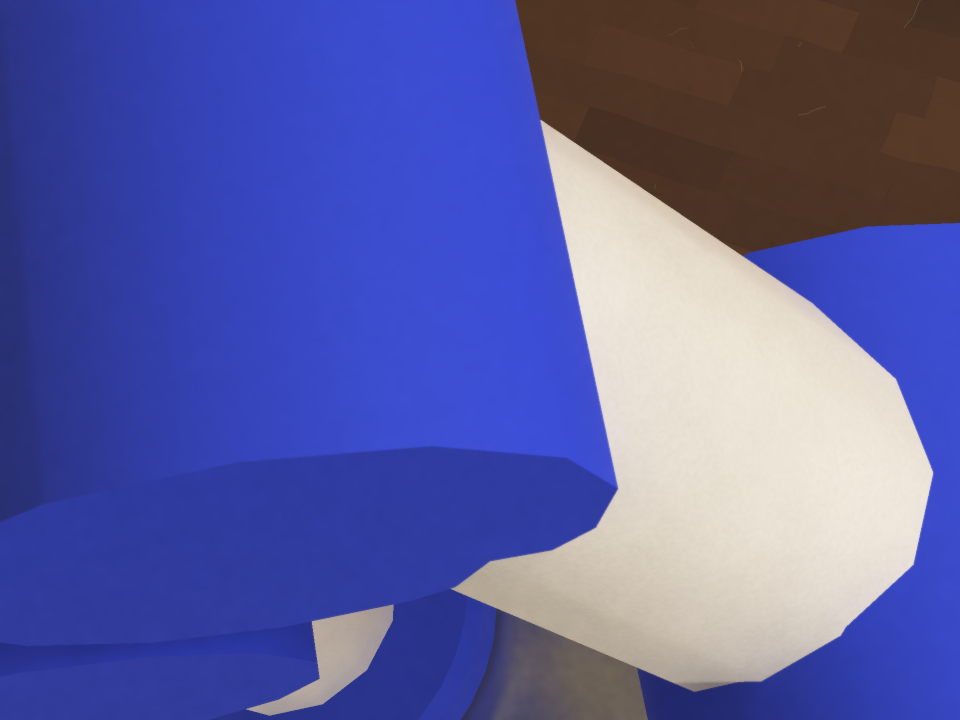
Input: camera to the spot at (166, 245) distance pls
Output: The camera sees the spot at (166, 245) at a depth of 15.8 cm.
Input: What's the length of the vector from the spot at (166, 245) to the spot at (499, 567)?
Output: A straight line from the spot at (166, 245) to the spot at (499, 567) would be 7.9 cm long.
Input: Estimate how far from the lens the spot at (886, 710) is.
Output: The scene depth at the spot at (886, 710) is 23.6 cm.
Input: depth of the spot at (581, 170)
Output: From the lens, the spot at (581, 170) is about 21.1 cm away.
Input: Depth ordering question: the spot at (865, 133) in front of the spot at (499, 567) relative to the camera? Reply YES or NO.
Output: NO
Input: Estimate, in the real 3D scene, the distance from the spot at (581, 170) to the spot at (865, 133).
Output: Between the spot at (581, 170) and the spot at (865, 133), the distance is 30.5 cm.
